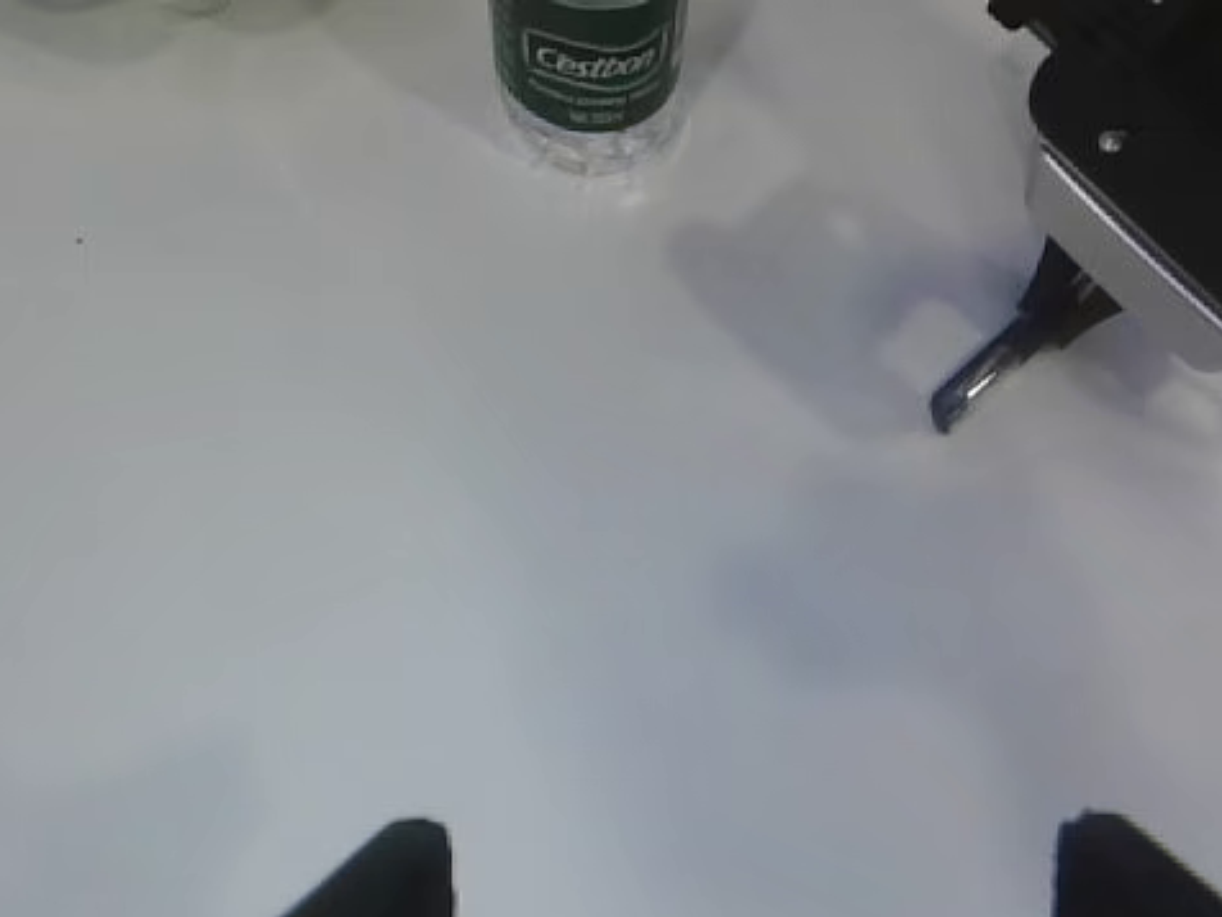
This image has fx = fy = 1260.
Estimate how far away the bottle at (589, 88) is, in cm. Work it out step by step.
Real size ≈ 5.3 cm
Edges: (501, 88), (673, 88)
Apparent size = 673 - 501 = 172 px
Distance from the camera = focal length × real size / apparent size = 1260 × 5.3 / 172 = 38.8 cm
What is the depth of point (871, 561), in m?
0.390
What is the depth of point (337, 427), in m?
0.386
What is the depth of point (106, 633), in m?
0.359
